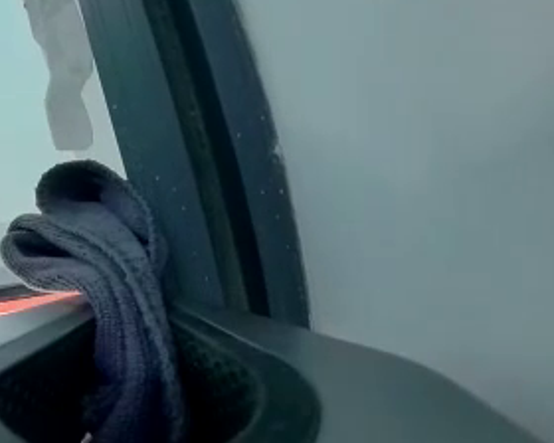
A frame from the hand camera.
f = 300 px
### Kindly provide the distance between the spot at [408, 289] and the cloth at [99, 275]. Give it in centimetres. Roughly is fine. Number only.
10

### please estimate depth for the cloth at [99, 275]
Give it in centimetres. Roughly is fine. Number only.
8

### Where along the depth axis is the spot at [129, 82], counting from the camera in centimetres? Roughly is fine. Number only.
10

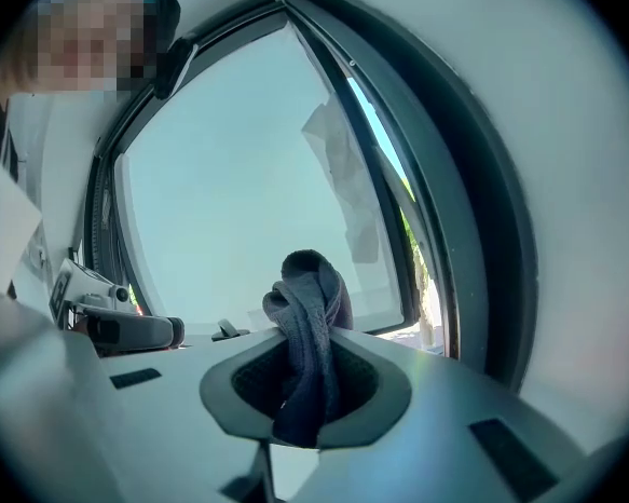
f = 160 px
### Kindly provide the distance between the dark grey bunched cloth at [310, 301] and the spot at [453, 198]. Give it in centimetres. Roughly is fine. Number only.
13

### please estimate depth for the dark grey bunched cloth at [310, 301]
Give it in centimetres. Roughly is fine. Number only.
10

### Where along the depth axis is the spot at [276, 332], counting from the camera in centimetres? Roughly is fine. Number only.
9

